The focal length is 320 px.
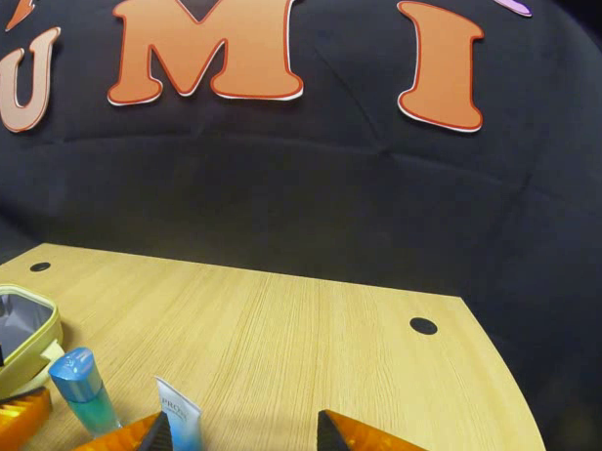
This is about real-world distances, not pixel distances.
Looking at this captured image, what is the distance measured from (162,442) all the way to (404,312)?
1.666 ft

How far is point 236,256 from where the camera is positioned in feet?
2.02

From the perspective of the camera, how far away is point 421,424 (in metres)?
0.29

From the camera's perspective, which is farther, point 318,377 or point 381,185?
point 381,185

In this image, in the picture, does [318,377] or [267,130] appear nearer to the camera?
[318,377]

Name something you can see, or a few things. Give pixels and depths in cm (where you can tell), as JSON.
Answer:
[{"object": "tube", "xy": [181, 420]}, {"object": "bottle", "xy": [83, 390], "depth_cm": 16.0}, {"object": "suitcase", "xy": [2, 310], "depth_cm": 32.5}]

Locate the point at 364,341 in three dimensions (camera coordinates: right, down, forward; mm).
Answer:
(102, 194, 445)

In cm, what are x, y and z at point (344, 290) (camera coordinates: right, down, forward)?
(8.7, 13.9, 59.7)

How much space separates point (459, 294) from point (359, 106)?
46.2cm

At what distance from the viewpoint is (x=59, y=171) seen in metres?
0.55

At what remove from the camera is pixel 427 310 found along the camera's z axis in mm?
551

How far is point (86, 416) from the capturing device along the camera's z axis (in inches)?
6.45

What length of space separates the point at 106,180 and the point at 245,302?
40.5 cm

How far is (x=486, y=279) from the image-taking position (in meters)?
0.58

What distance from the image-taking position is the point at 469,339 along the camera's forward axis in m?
0.47

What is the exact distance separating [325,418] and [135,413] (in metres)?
0.26

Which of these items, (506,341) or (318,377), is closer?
(318,377)

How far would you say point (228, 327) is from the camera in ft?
1.45
